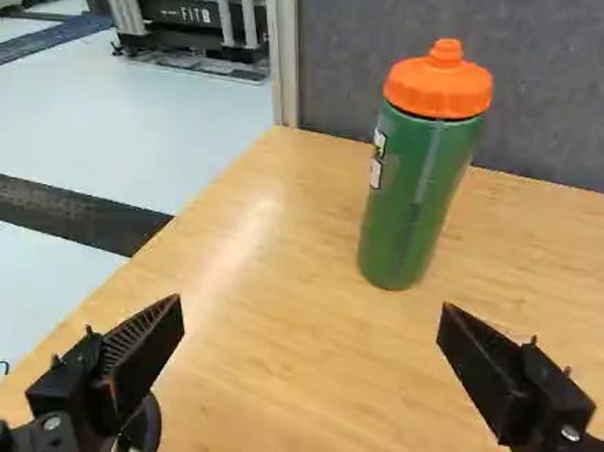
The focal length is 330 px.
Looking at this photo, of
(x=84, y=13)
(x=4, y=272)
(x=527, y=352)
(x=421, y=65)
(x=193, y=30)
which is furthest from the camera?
(x=84, y=13)

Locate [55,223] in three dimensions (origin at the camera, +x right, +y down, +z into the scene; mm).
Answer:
(-1070, -11, 1434)

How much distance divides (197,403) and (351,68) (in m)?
0.496

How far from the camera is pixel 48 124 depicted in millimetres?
2090

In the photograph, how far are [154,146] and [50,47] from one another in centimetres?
251.4

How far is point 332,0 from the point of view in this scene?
0.476 m

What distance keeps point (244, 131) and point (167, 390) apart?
188.3cm

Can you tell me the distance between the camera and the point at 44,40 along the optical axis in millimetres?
3445

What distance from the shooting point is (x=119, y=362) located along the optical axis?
0.411 ft

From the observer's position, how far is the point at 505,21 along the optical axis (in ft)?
1.330

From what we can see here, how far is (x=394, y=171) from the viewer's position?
0.810 ft

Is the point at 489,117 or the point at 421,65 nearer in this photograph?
the point at 421,65

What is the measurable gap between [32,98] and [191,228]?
282.7 cm

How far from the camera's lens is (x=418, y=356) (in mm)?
283

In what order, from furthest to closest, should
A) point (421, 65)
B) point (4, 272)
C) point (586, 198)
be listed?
point (4, 272) → point (586, 198) → point (421, 65)

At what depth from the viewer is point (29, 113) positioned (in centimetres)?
220.5

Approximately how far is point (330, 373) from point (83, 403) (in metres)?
0.203

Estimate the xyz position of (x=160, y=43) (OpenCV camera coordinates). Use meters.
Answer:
(-1.121, -1.446, 2.636)

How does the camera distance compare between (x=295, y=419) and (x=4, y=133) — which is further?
(x=4, y=133)

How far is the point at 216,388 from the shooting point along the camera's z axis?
266 millimetres

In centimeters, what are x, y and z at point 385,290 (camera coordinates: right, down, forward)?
(8.6, 6.7, 33.4)

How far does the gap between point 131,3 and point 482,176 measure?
2.853 metres

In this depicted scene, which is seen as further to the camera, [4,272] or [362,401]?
[4,272]
